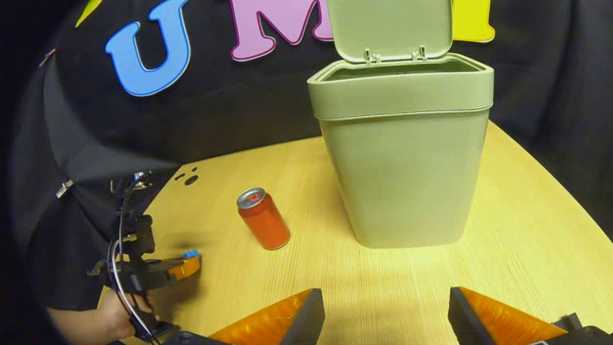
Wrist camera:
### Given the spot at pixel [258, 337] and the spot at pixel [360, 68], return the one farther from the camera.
spot at pixel [360, 68]

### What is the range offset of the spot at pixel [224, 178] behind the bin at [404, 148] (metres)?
0.496

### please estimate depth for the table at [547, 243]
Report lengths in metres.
0.245

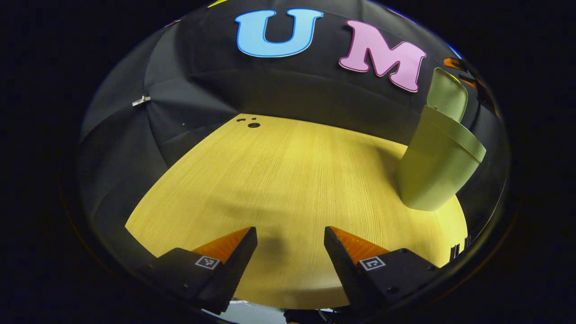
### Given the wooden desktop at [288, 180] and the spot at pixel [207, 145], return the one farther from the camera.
spot at pixel [207, 145]

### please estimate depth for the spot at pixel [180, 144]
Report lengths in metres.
0.600

